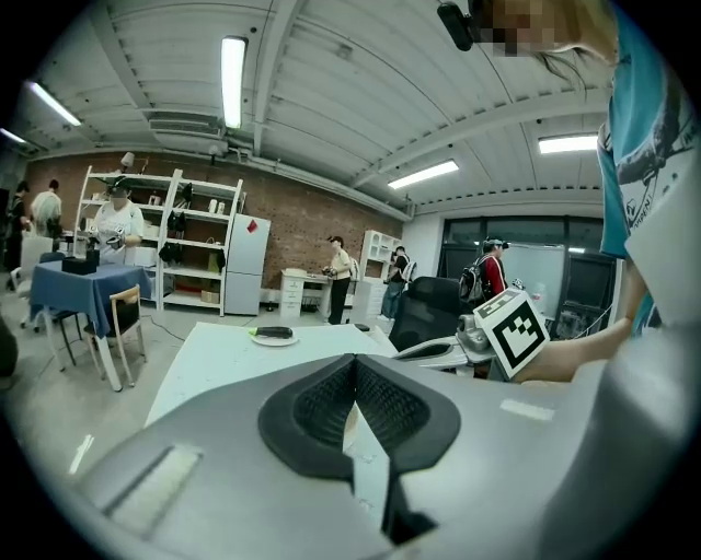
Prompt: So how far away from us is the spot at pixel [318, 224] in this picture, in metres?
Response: The camera sees the spot at pixel [318, 224] at a depth of 3.25m.

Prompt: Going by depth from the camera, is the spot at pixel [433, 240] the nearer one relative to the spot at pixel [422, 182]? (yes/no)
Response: No

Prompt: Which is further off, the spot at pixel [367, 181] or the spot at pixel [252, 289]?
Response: Of the spot at pixel [367, 181] and the spot at pixel [252, 289], the camera is farther from the spot at pixel [367, 181].

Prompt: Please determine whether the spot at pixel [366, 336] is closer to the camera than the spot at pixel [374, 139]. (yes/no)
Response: Yes

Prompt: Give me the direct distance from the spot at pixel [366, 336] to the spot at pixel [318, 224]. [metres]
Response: A straight line from the spot at pixel [366, 336] to the spot at pixel [318, 224] would be 2.94m long.

